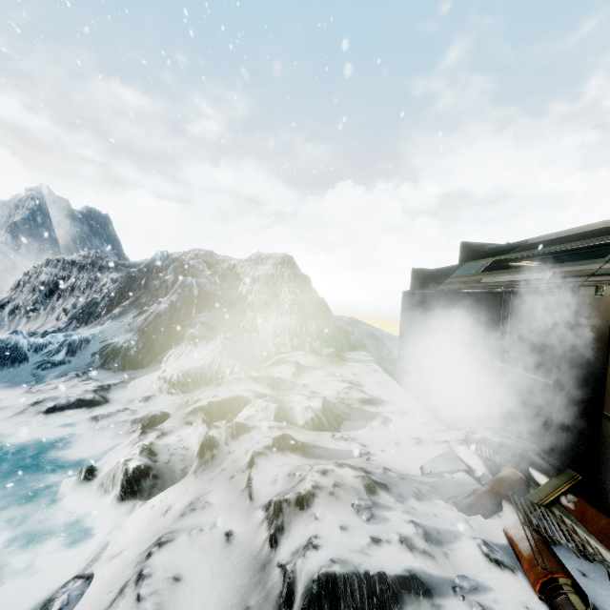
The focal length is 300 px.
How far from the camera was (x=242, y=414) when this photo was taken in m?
6.57

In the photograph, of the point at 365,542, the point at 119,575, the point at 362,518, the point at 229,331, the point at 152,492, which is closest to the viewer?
the point at 365,542

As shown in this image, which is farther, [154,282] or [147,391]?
[154,282]

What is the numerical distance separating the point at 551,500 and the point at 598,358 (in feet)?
6.48

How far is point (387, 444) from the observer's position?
217 inches

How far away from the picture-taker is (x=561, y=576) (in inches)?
102

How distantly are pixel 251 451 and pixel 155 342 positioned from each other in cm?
925

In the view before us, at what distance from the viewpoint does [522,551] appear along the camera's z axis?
2.98 m

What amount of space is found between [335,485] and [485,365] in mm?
4409

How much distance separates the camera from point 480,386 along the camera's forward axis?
6.39 m

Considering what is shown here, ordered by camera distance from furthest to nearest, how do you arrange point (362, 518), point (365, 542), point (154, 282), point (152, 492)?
1. point (154, 282)
2. point (152, 492)
3. point (362, 518)
4. point (365, 542)

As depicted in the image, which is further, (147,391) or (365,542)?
(147,391)

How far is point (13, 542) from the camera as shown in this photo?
4246mm

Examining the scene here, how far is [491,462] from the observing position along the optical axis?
4.77 meters

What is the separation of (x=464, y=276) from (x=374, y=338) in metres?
9.08

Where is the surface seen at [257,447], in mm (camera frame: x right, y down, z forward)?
(-775, 2340, 5008)

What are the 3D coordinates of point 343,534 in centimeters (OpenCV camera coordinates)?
(37, 222, 295)

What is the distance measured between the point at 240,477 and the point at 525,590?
10.9 feet

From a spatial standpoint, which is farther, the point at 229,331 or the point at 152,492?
the point at 229,331

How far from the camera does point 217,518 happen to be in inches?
147

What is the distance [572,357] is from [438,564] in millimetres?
3674

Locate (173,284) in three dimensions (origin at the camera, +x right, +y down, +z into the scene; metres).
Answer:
(-6.72, -1.05, 15.64)

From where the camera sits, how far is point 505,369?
5.66 meters
